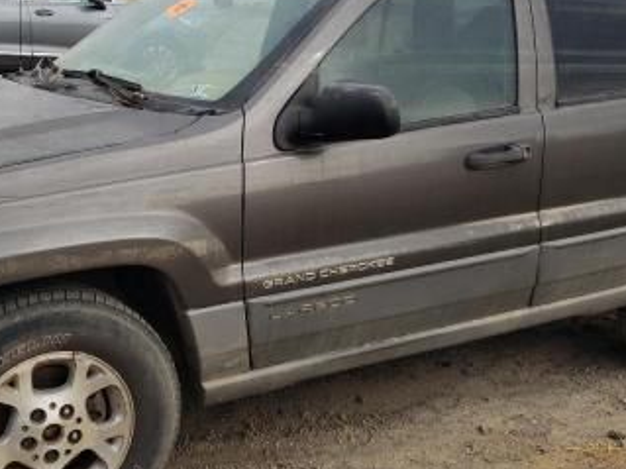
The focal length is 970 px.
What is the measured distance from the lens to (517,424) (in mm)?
3827

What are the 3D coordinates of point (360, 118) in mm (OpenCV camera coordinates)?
(141, -349, 2917)

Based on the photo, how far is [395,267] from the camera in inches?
129

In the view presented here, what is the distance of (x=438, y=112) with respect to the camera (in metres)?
3.36

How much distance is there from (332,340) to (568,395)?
1.35 meters

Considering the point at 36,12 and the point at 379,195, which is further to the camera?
the point at 36,12

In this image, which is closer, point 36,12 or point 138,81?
point 138,81

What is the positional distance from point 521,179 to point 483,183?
174mm

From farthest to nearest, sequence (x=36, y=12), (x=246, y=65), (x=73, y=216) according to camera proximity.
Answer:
(x=36, y=12) > (x=246, y=65) > (x=73, y=216)

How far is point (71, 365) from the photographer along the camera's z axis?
2.78 meters

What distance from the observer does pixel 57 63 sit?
153 inches

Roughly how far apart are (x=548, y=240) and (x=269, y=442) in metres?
1.28

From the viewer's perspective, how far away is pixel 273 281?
10.00ft

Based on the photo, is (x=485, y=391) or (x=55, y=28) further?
(x=55, y=28)

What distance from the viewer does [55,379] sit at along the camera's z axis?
9.26ft

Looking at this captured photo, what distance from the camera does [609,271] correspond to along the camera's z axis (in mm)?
3915

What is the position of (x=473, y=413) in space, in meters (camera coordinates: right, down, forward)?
(0.64, 0.71, 3.90)

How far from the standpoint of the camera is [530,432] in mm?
3768

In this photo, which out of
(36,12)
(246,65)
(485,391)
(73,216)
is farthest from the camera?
(36,12)

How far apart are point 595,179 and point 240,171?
1512mm

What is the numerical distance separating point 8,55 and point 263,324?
27.2 ft

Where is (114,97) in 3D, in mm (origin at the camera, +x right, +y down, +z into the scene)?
(-681, -472, 3288)

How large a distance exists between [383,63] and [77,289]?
4.18 feet
